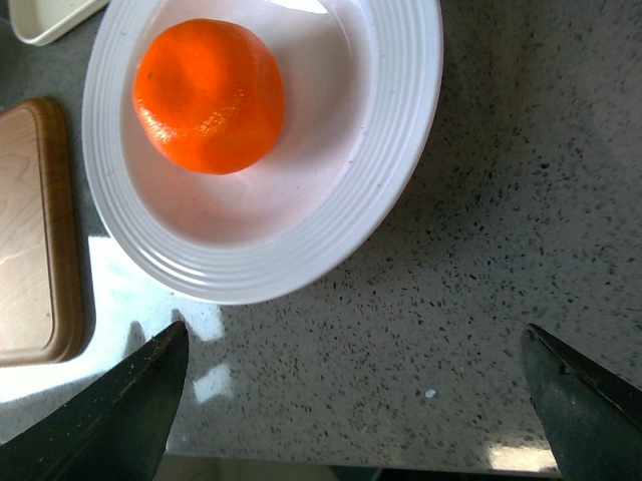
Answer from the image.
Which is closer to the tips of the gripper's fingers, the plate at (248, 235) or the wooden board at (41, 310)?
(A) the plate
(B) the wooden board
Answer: A
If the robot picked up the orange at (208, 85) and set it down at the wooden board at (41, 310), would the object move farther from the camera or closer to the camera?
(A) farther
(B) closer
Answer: A
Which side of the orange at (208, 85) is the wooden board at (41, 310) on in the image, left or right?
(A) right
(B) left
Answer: B
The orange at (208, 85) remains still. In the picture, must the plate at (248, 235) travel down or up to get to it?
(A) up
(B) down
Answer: A
